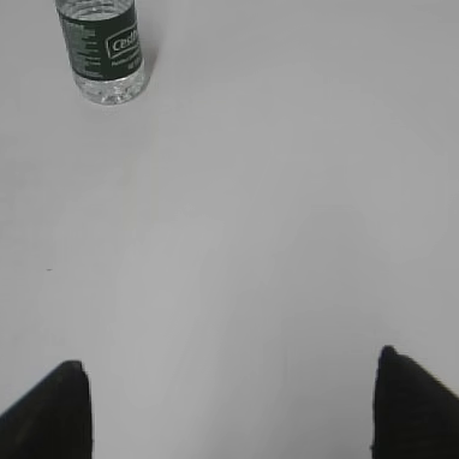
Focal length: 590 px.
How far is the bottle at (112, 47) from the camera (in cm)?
47.5
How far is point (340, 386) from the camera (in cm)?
36.2
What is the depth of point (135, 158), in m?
0.47
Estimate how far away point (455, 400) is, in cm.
9.9
